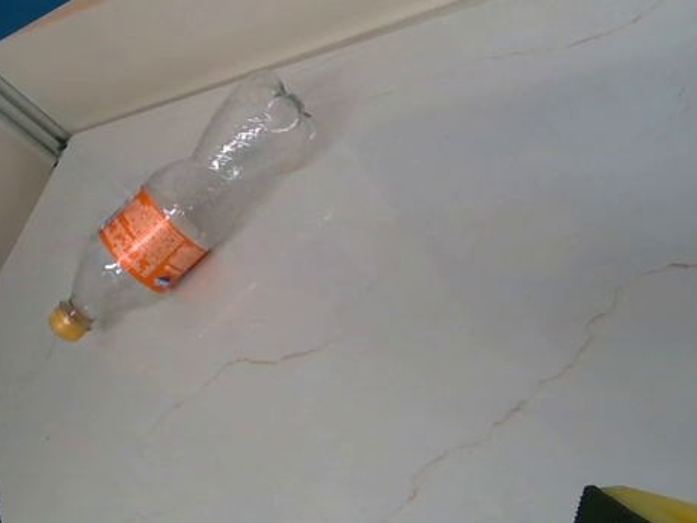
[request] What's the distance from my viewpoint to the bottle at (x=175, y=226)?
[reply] 0.424 m
